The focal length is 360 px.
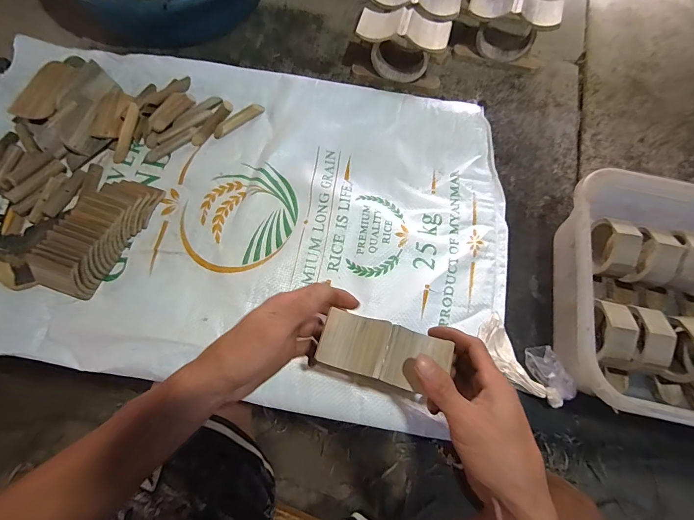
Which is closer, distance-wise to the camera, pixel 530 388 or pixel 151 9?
pixel 530 388

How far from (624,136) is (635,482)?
2.821 feet

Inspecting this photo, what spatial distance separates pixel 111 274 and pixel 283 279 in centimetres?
20.6

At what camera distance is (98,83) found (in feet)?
1.63

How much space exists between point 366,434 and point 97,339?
0.70 metres

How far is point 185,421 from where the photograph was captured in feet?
0.98

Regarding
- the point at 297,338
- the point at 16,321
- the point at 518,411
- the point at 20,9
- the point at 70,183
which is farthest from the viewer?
the point at 20,9

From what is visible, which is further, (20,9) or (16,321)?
(20,9)

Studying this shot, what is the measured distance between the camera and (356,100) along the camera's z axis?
1.668ft

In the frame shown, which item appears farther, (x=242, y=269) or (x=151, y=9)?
(x=151, y=9)

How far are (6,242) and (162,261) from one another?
18.9 centimetres

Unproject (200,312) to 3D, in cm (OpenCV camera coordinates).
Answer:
(-16.9, 6.1, 41.4)

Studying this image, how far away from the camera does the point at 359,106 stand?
50.6cm

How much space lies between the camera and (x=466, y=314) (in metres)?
0.42

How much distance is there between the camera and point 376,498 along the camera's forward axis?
2.795 ft

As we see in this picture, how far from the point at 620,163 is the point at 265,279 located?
1.687ft

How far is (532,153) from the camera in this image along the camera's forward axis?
506mm

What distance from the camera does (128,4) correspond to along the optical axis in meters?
0.48

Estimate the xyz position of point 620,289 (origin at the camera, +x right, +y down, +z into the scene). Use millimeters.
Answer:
(326, 35, 428)

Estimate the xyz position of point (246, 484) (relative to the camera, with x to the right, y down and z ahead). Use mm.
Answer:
(-127, 284, 452)

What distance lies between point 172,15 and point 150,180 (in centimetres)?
23.2

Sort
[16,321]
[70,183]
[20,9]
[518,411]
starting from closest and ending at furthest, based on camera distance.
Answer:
[518,411] → [16,321] → [70,183] → [20,9]

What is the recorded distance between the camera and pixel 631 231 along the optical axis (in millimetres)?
379
